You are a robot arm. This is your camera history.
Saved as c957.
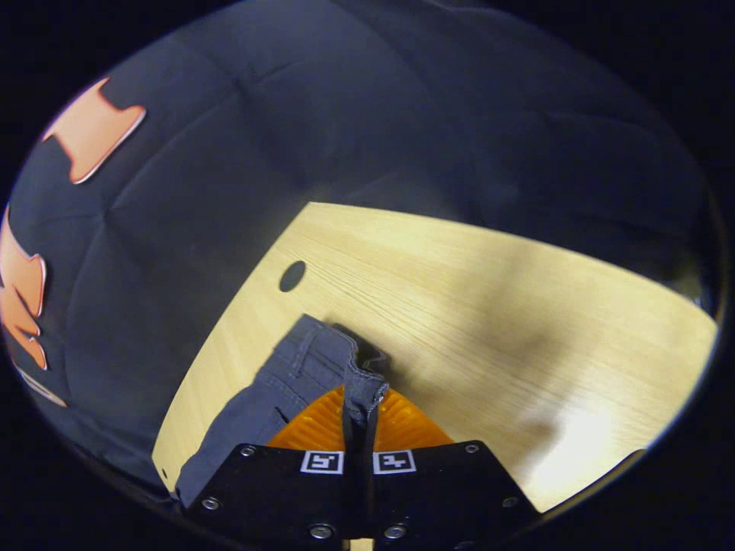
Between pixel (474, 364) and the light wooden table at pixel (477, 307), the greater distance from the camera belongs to the light wooden table at pixel (477, 307).
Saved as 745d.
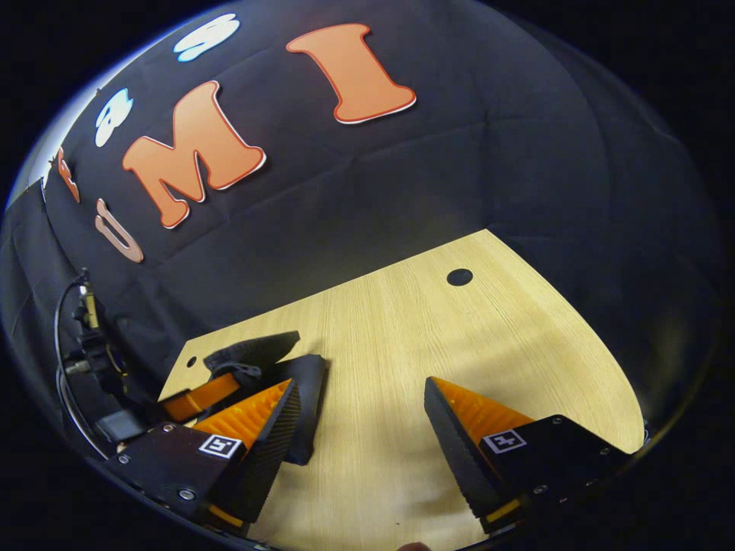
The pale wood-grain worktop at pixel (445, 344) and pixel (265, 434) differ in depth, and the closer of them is pixel (265, 434).
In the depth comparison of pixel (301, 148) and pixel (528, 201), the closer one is pixel (301, 148).
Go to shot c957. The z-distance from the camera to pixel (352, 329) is 24.3 cm.
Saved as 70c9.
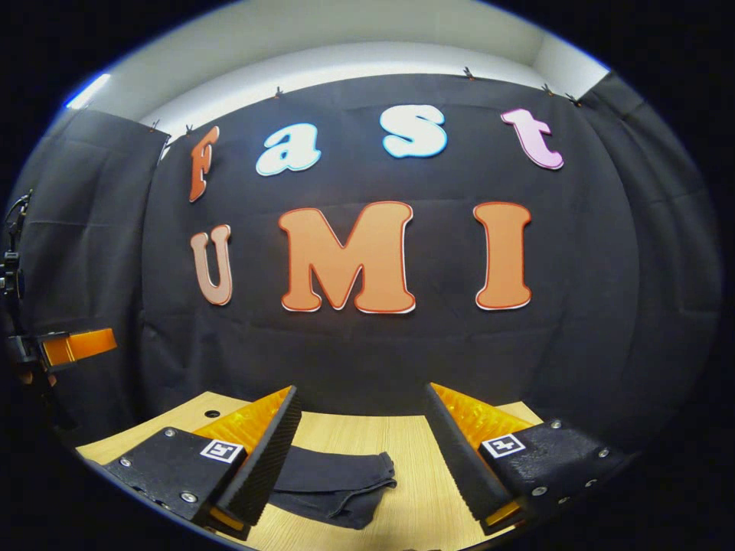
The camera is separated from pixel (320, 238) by 66.7 cm.
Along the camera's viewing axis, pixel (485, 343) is 60.2 cm out.
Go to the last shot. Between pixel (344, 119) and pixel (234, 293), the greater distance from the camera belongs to pixel (234, 293).
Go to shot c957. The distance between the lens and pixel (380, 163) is 45.0 cm.
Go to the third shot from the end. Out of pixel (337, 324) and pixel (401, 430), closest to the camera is pixel (401, 430).
